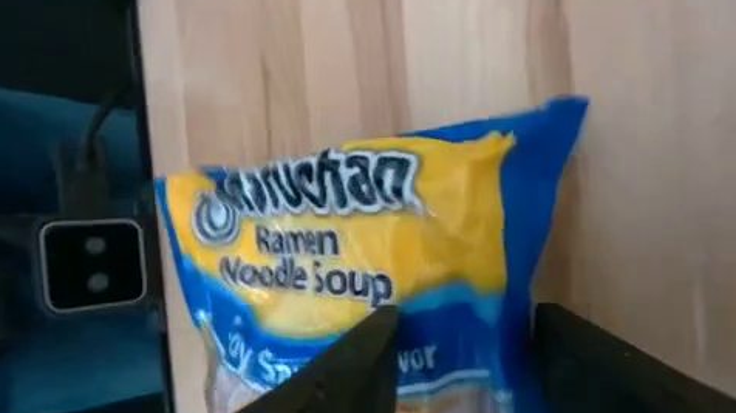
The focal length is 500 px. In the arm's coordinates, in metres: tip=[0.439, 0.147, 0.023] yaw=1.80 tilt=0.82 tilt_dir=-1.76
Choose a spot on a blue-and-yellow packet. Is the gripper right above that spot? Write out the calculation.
Blue-and-yellow packet: at (399, 220)
Where the gripper would land: (464, 323)
Offset right in the image ≈ -0.005 m
Offset up in the image ≈ 0.023 m
Image right, in the arm's axes = (cos(yaw), sin(yaw)) = (cos(1.80), sin(1.80)) = (-0.227, 0.974)
Image up, in the arm's axes = (-sin(yaw), cos(yaw)) = (-0.974, -0.227)
Move = offset right * image right + offset up * image up = -0.005 * (-0.227, 0.974) + 0.023 * (-0.974, -0.227) = (-0.021, -0.010) m
New position = tip + move = (0.439, 0.147) + (-0.021, -0.010) = (0.418, 0.137) m
Length of the move = sqrt((-0.021)^2 + (-0.010)^2) = 0.023 m
Lined up (within 0.02 m)? 0.023 >= 0.02, so no
